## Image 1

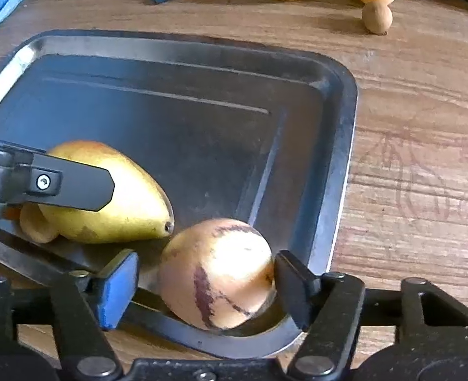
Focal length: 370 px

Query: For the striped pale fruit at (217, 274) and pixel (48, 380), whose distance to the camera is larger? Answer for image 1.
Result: striped pale fruit at (217, 274)
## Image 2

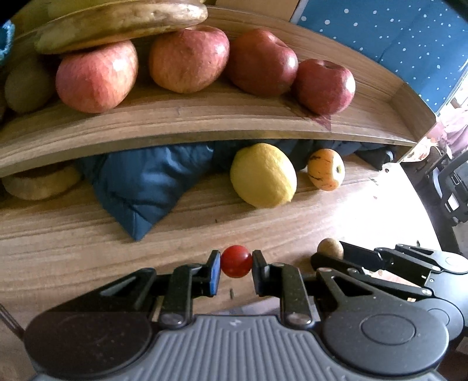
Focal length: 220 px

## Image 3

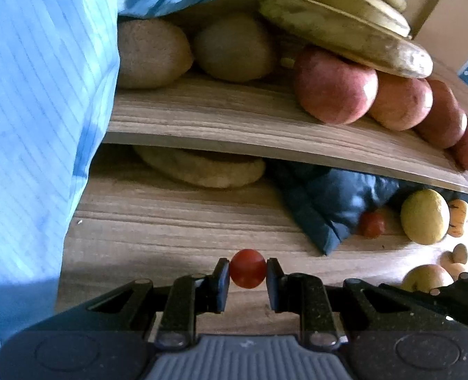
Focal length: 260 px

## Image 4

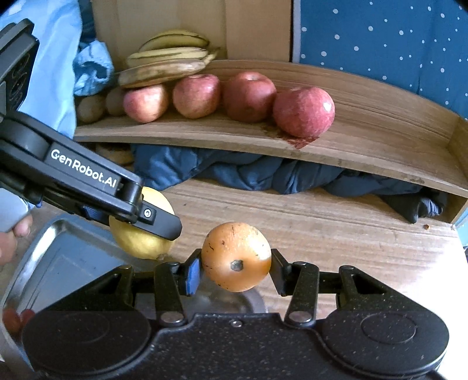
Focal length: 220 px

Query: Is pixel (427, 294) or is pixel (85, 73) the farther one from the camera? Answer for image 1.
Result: pixel (85, 73)
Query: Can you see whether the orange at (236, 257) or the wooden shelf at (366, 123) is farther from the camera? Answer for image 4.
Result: wooden shelf
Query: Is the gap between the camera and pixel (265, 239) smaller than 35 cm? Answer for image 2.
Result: yes
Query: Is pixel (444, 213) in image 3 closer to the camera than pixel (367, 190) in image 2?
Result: yes
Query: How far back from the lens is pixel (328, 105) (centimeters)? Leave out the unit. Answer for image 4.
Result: 19.6
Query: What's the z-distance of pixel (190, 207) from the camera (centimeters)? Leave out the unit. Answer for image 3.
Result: 19.6
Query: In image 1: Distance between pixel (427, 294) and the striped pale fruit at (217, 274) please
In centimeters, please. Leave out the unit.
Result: 7.0
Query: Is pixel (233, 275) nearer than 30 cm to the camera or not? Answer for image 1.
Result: yes
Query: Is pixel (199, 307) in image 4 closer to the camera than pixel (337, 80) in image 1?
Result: yes
